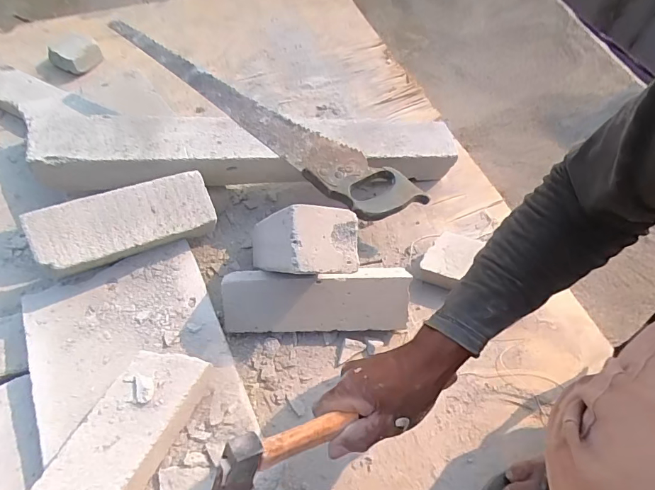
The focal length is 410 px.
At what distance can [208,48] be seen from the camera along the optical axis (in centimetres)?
87.7

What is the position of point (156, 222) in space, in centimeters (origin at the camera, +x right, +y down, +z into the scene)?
(-20.7, -2.7, 49.4)

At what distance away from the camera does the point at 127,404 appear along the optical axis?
0.39 meters

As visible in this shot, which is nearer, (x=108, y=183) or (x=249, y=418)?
(x=249, y=418)

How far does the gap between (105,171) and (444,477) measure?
0.56 metres

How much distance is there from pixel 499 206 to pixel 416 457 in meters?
0.43

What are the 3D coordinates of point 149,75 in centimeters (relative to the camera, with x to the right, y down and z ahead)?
(-36.7, -35.1, 84.1)

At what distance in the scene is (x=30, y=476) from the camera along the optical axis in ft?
1.34

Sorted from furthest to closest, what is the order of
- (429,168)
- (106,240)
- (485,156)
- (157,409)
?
1. (485,156)
2. (429,168)
3. (106,240)
4. (157,409)

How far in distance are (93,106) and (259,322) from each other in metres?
0.47

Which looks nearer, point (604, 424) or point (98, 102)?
point (604, 424)

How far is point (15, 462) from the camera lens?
424 millimetres

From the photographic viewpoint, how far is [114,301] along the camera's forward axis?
0.49 metres

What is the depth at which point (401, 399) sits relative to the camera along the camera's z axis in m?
0.34

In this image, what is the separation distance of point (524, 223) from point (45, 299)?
0.54 meters

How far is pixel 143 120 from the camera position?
1.816ft

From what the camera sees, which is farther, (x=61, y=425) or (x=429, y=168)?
(x=429, y=168)

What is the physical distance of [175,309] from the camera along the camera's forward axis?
1.599 ft

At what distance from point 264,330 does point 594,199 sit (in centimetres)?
39.3

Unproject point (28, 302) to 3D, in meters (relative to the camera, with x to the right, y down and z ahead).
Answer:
(-0.355, 0.069, 0.484)

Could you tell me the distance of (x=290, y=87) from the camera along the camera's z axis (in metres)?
0.84

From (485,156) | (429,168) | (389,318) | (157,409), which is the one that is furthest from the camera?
(485,156)

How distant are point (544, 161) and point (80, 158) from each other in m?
0.78
